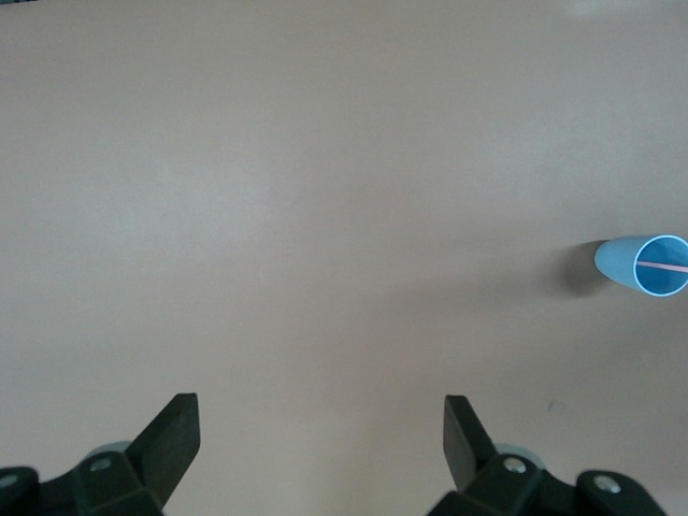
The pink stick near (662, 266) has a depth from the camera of 55cm.
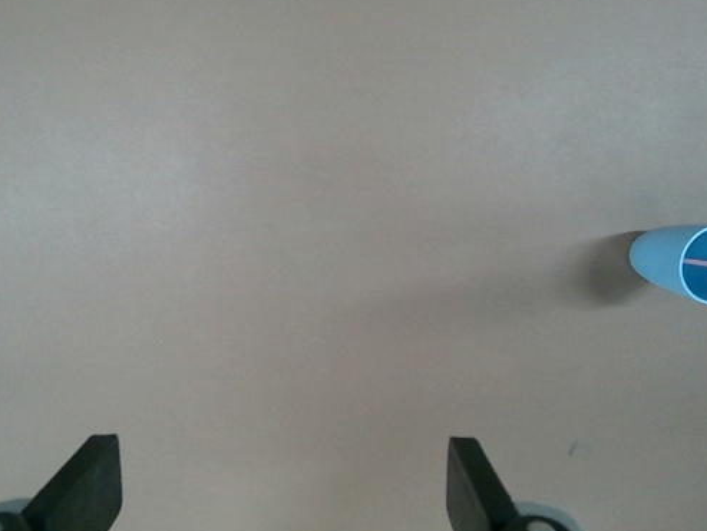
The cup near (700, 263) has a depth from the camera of 60cm.
